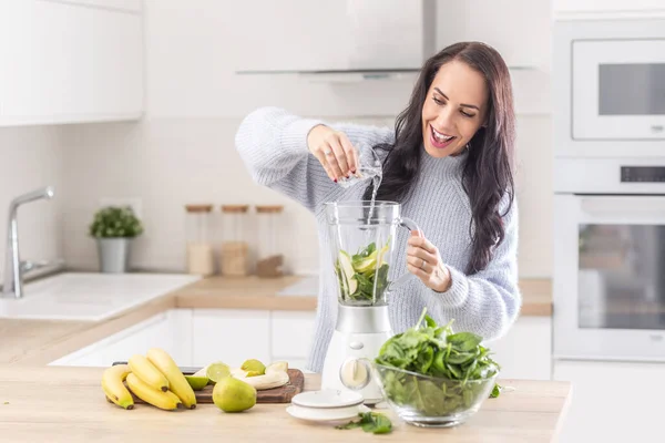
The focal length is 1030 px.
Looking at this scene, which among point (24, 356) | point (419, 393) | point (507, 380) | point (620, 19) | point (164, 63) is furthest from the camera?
point (164, 63)

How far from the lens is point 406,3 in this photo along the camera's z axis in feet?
10.5

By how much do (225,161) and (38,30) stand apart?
95cm

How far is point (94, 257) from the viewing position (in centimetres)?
381

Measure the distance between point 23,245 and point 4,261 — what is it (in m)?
0.26

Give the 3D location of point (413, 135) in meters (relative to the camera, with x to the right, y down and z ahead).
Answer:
(0.18, -0.19, 2.27)

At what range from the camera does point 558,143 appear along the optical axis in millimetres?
3090

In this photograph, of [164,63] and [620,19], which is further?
[164,63]

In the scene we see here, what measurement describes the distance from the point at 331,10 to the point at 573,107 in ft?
3.11

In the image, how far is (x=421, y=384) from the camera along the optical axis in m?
1.58

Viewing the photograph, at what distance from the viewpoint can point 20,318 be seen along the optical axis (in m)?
2.92

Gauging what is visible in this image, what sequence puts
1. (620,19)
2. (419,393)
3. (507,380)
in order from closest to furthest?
1. (419,393)
2. (507,380)
3. (620,19)

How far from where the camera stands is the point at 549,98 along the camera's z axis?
3.49 m

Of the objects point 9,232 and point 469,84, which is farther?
point 9,232

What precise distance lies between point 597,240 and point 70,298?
1.64 metres

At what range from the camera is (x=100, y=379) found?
196 cm

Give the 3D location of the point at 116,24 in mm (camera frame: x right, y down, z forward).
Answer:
(-726, -663, 3471)

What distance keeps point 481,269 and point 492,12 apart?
4.94 feet

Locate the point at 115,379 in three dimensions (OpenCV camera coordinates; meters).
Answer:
(-0.38, 0.28, 1.80)

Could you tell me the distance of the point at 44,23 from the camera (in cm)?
296

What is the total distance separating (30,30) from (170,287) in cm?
97

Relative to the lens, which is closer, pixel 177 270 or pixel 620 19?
pixel 620 19

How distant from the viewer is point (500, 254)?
2.24 m
